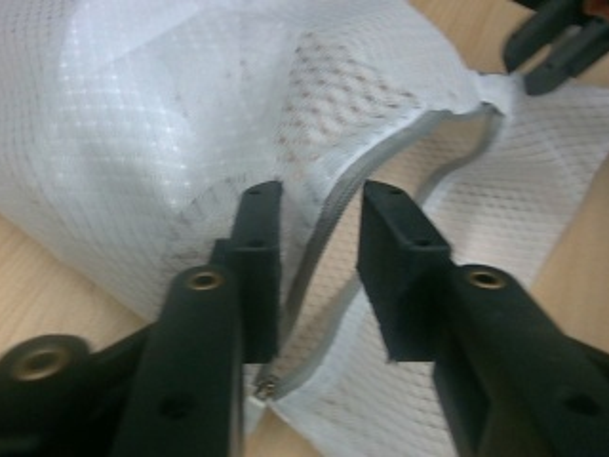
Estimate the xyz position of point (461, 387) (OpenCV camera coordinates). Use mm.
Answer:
(26, 26, 68)

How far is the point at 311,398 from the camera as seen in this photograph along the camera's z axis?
191mm

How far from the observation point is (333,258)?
0.770ft

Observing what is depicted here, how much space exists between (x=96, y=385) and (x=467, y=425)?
0.189 feet

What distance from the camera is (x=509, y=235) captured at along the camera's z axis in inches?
9.97

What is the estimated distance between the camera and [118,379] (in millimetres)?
64

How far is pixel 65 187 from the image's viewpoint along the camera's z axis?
0.510 feet

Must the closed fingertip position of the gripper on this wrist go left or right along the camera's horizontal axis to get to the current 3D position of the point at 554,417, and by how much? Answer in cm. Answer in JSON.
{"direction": "right", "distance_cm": 2.7}

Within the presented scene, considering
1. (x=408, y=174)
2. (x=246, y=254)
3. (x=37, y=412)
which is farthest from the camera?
(x=408, y=174)

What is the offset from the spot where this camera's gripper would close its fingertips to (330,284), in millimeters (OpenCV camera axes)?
(12, 35, 118)

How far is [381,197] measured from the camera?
0.333 feet

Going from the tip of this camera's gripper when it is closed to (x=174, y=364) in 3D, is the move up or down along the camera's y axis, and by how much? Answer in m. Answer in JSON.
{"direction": "down", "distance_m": 0.024}

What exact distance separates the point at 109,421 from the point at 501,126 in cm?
24.3

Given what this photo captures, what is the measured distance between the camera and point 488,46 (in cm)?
36.3

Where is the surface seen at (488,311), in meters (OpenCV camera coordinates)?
(0.029, 0.013, 0.066)

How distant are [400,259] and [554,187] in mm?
212

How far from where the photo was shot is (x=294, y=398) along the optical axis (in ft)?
0.62

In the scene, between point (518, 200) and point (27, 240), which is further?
point (518, 200)

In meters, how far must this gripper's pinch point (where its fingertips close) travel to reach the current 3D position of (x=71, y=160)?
0.10

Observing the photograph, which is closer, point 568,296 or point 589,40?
point 589,40

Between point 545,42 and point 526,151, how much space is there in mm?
59

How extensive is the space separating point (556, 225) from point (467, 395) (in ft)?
0.75

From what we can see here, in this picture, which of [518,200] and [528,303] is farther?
[518,200]

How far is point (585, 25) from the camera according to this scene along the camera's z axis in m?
0.21

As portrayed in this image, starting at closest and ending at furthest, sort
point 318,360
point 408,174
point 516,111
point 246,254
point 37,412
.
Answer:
point 37,412 < point 246,254 < point 318,360 < point 516,111 < point 408,174

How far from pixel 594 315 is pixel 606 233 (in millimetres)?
66

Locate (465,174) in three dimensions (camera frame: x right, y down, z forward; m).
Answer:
(0.100, -0.034, 0.259)
